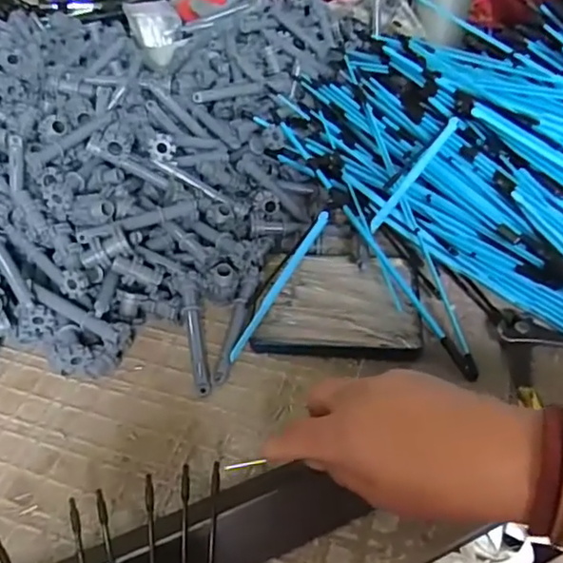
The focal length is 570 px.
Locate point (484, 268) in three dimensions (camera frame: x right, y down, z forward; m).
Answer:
(0.158, -0.010, 0.442)

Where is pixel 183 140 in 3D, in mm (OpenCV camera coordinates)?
(-91, -131, 527)

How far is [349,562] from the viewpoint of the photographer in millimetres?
322

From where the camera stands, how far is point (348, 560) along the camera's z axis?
0.32 m

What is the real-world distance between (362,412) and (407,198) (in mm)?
228

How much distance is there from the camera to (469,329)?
17.13 inches

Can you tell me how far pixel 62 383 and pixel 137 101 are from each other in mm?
273

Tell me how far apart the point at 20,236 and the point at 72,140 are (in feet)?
0.35

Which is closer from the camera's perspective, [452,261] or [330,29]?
[452,261]

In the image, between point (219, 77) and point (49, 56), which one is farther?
point (49, 56)

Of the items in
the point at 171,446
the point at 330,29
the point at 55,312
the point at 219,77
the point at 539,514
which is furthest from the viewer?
the point at 330,29

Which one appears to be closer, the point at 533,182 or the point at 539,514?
the point at 539,514

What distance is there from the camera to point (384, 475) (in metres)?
0.27

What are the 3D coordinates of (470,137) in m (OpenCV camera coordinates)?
(0.155, -0.119, 0.467)

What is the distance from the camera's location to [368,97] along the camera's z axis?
50.6 centimetres

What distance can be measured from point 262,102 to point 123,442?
35.3 centimetres

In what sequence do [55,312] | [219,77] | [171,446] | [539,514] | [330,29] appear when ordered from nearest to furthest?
[539,514], [171,446], [55,312], [219,77], [330,29]

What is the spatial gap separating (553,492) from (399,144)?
0.31m

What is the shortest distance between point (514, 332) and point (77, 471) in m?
0.32

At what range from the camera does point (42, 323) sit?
41.8 centimetres

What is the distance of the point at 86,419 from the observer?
39.7 centimetres

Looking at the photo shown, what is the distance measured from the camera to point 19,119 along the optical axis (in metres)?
0.49

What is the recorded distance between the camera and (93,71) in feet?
1.90
